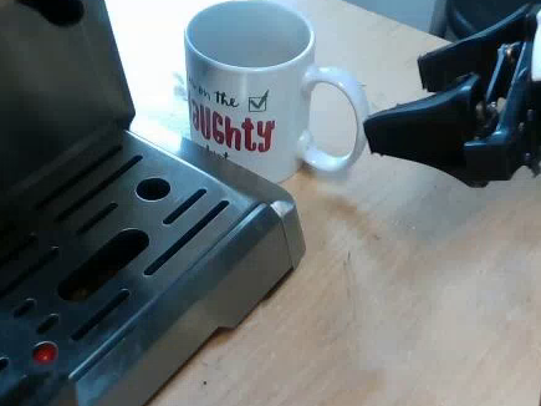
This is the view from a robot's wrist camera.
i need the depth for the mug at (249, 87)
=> 447 millimeters
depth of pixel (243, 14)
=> 500 millimeters
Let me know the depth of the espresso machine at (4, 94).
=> 378 millimeters
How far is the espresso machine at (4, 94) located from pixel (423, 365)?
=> 258 millimeters
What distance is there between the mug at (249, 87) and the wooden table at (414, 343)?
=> 175 millimeters
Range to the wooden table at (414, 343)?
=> 418 millimeters
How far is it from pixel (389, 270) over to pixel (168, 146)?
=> 153 millimeters
